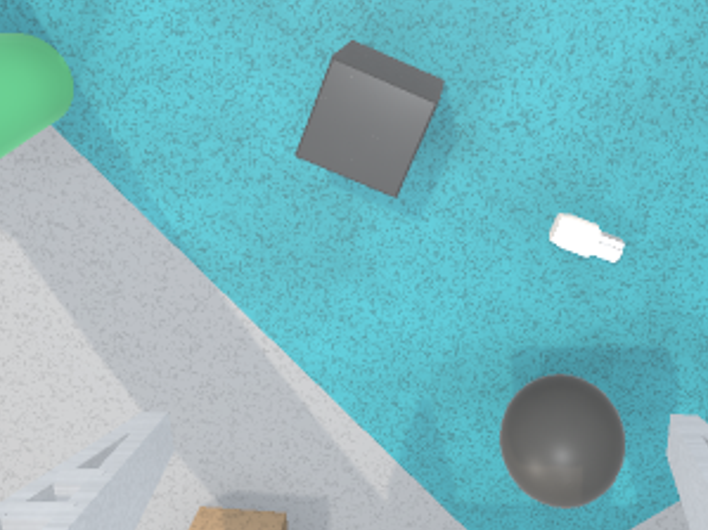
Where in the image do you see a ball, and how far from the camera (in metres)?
(562, 441), 0.343 metres

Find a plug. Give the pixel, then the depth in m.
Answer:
(586, 237), 0.340 m

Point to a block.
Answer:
(370,117)

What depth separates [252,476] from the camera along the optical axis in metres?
0.464

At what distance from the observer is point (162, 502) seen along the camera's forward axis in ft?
1.590

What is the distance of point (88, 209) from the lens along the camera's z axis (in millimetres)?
399

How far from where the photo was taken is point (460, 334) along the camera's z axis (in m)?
0.395
